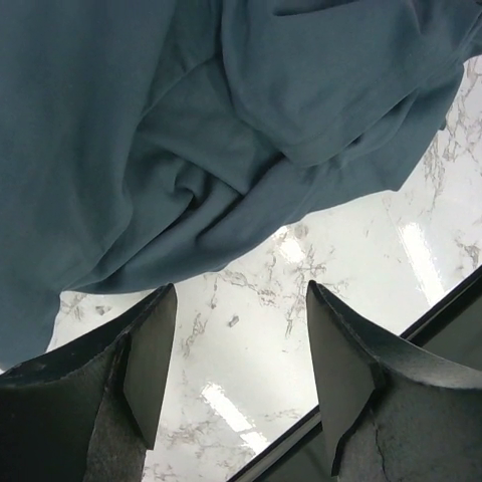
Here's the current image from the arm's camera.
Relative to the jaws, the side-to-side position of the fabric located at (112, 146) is 0.074 meters left.
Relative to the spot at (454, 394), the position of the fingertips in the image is higher.
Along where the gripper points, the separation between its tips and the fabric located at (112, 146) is 0.110 meters.
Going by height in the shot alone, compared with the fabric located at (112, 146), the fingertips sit lower.
